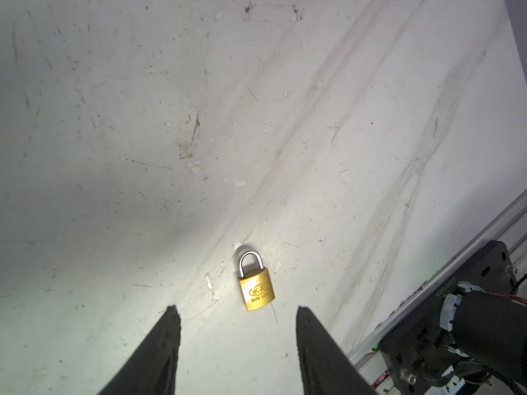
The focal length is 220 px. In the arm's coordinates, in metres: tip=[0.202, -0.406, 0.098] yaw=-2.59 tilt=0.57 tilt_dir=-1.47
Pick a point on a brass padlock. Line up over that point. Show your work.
Brass padlock: at (256, 289)
Where the gripper would land: (210, 268)
Gap right in the picture: about 0.034 m
Gap up in the picture: about -0.015 m
Picture right, in the arm's axes = (cos(yaw), sin(yaw)) = (cos(-2.59), sin(-2.59)) = (-0.852, -0.524)
Picture up, in the arm's axes = (-sin(yaw), cos(yaw)) = (0.524, -0.852)
Move = gap right * picture right + gap up * picture up = 0.034 * (-0.852, -0.524) + (-0.015) * (0.524, -0.852) = (-0.037, -0.005) m
Target = tip + move = (0.202, -0.406) + (-0.037, -0.005) = (0.165, -0.411) m
Distance to move = sqrt((-0.037)^2 + (-0.005)^2) = 0.037 m
Lined up to begin with (within 0.02 m)? 0.037 >= 0.02, so no
